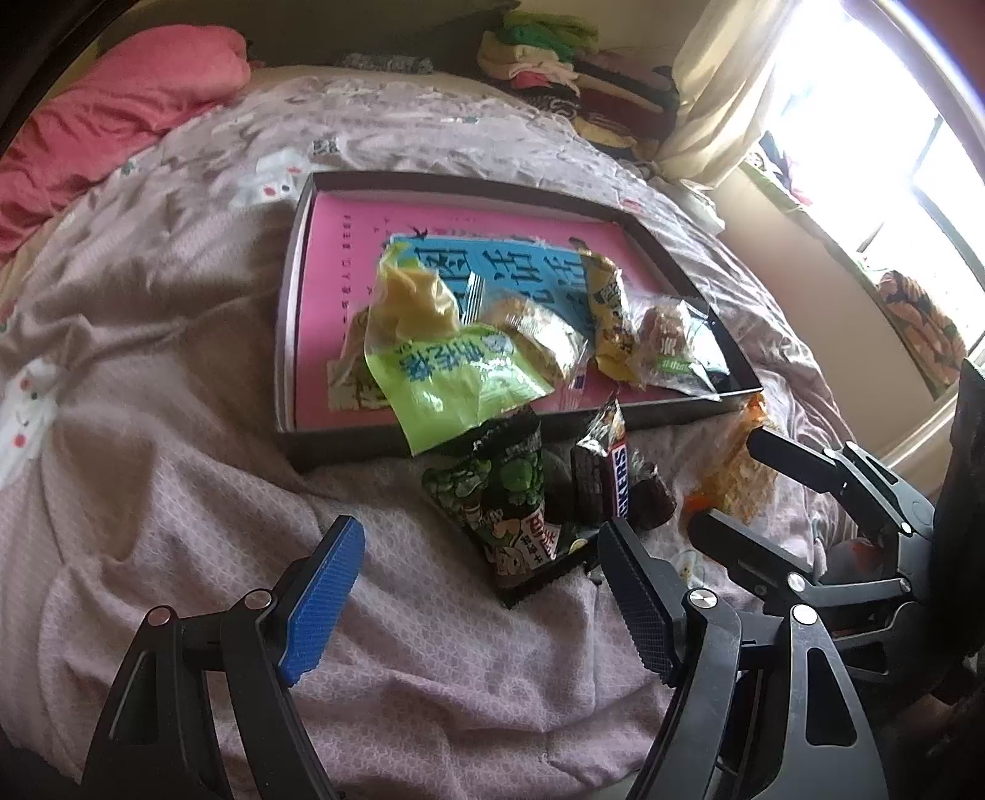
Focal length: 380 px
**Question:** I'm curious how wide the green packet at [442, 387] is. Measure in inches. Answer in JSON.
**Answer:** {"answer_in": 1.4}

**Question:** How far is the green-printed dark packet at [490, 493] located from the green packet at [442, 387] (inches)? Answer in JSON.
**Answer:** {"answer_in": 1.7}

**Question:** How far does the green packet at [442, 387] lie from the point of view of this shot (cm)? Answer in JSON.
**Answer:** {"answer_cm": 13.2}

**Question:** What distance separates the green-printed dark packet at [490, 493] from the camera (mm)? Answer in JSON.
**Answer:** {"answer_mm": 137}

